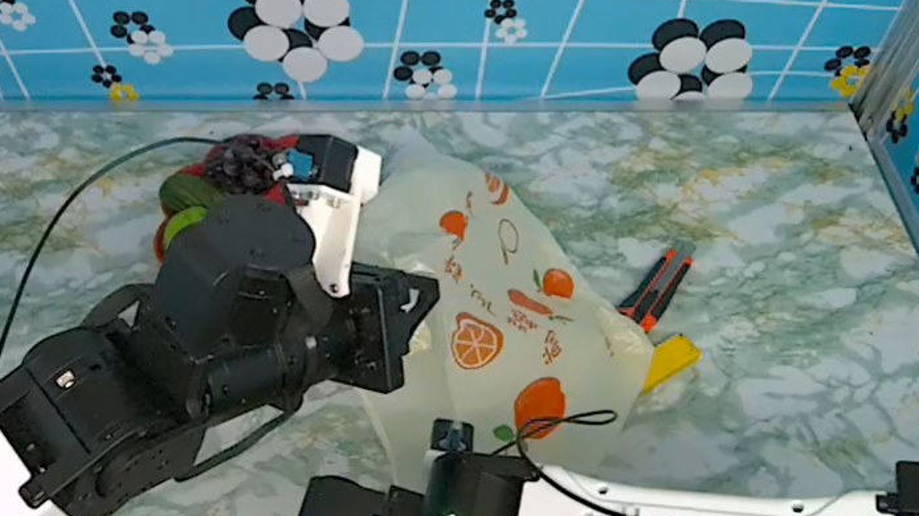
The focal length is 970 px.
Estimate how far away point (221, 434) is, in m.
0.955
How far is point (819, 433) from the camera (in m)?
0.947
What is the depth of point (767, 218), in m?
1.124
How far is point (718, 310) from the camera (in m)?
1.039
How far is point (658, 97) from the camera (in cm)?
126.1
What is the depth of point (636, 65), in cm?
123.2
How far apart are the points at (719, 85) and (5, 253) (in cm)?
89.7
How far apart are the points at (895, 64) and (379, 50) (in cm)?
62.9
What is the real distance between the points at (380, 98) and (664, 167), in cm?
36.3
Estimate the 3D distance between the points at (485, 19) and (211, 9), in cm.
33.1
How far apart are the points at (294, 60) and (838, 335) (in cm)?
69.0
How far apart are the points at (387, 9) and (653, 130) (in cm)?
36.3
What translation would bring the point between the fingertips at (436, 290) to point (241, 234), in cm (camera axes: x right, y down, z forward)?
-11.0, -4.4, -17.8
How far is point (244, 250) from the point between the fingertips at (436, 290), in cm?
21.8
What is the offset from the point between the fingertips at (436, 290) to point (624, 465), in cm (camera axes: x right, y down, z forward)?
20.2, 19.1, 27.1
